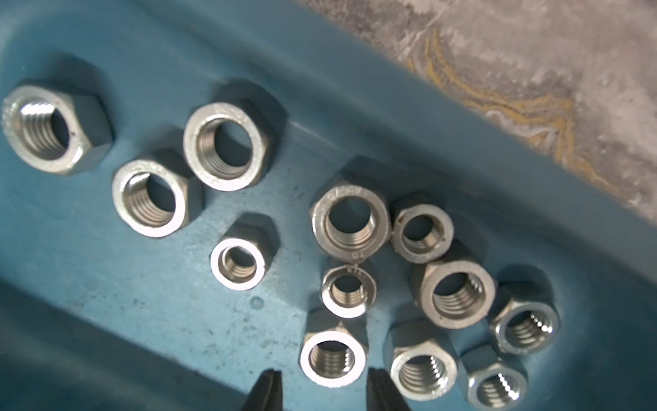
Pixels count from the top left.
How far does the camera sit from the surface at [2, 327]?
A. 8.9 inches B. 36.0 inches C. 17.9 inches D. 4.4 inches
D

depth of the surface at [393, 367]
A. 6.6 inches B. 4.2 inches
B

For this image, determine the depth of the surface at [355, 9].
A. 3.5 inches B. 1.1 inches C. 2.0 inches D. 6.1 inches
A

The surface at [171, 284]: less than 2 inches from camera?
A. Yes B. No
B

